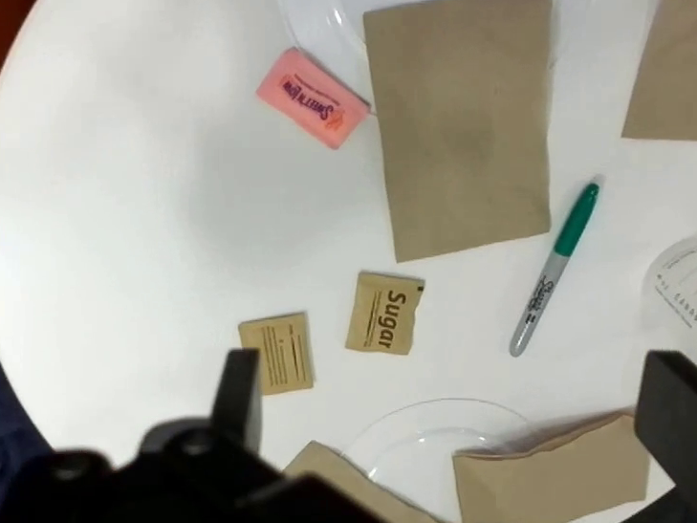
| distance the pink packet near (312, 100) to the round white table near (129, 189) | 12.7 cm. |
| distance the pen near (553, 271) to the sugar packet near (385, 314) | 11.8 cm. |
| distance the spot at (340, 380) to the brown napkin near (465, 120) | 20.6 cm. |
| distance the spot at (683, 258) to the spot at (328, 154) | 25.2 cm. |
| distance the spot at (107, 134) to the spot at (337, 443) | 28.6 cm. |
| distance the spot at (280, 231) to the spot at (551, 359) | 22.9 cm. |
